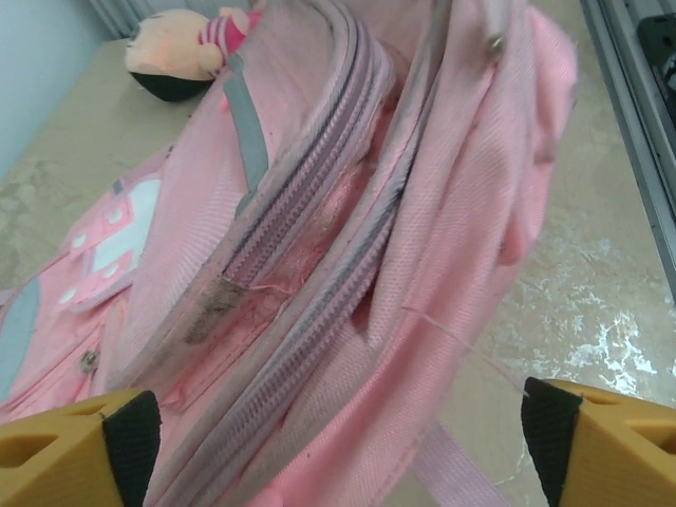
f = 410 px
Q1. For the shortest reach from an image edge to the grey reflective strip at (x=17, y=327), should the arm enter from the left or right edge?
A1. left

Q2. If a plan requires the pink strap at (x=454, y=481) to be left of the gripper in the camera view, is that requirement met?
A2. no

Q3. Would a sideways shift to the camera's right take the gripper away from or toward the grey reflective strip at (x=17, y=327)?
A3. away from

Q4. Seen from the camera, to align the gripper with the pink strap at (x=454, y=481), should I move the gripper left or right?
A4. right

